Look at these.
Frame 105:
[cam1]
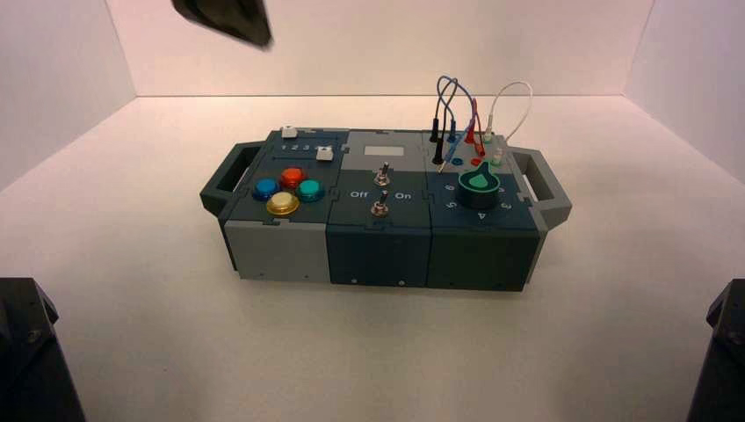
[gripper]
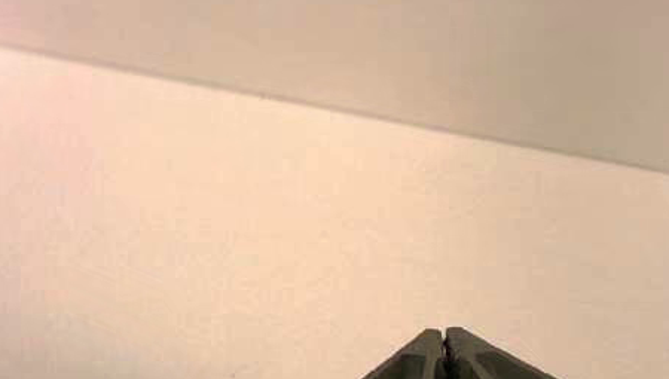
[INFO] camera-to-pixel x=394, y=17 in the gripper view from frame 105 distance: 19 inches
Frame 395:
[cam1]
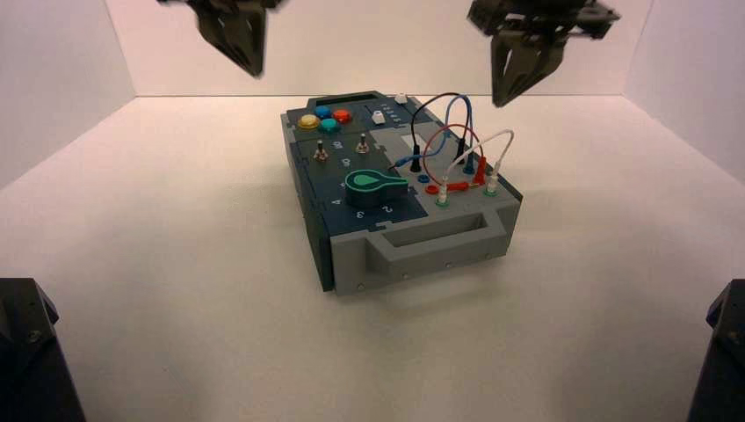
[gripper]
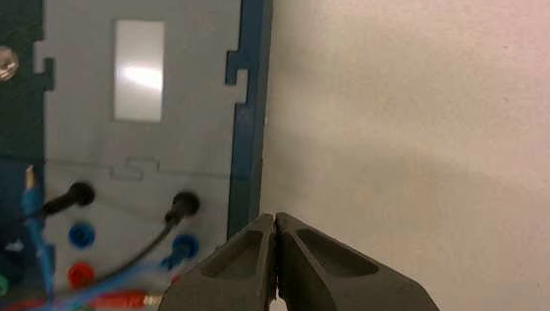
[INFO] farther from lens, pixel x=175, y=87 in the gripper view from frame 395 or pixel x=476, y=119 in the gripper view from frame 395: Pixel x=476, y=119 in the gripper view from frame 395
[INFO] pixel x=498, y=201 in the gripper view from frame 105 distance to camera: 19 inches
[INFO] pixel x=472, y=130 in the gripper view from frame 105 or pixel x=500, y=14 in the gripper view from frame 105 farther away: Pixel x=472, y=130 in the gripper view from frame 105
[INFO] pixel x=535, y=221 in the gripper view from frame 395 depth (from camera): 11 inches
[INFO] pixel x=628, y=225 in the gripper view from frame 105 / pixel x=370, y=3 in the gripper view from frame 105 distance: 10 inches
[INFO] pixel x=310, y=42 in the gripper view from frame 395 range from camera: 11 inches
